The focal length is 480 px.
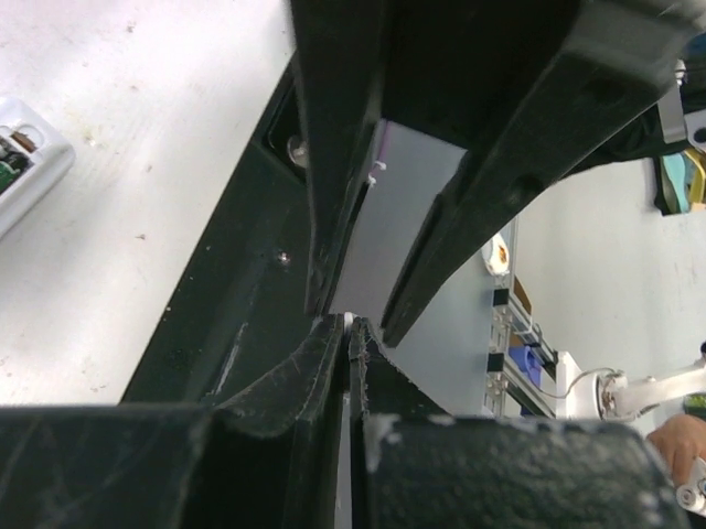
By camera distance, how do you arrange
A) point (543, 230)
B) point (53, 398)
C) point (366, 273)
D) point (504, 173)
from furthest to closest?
point (543, 230) → point (366, 273) → point (53, 398) → point (504, 173)

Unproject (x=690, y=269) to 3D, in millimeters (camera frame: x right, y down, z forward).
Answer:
(1540, 23, 2116)

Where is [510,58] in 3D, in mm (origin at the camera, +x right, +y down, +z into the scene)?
(38, -49, 113)

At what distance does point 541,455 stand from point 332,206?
0.115 meters

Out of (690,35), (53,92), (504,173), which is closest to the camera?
(690,35)

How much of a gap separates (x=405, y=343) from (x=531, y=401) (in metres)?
0.401

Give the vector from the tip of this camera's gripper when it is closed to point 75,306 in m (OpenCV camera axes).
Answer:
(-0.164, 0.007, 0.137)

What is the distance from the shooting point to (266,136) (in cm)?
43.0

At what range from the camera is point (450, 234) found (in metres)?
0.137

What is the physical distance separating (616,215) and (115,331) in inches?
104.37

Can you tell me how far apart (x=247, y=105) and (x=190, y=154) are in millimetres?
85

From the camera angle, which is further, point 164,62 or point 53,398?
point 164,62

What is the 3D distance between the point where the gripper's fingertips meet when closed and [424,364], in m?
0.460

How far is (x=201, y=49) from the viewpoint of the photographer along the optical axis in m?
0.392

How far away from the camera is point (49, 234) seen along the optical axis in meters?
0.281

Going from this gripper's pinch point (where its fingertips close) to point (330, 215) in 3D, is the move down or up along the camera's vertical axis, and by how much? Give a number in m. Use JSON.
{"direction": "up", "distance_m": 0.033}

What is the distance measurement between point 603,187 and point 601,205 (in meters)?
0.117

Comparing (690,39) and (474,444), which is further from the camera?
(690,39)

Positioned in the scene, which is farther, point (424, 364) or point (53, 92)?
point (424, 364)

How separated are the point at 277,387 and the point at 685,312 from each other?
8.020 ft

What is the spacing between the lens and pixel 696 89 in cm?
74.1

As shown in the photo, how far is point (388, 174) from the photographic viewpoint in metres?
0.591

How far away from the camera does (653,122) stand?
29.83 inches

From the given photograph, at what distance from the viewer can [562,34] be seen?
93 millimetres

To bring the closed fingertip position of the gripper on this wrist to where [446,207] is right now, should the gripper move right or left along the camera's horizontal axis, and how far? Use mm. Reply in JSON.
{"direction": "right", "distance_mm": 29}

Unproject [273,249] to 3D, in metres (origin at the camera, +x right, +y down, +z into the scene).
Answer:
(-0.069, -0.013, 0.418)

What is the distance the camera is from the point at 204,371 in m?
0.346
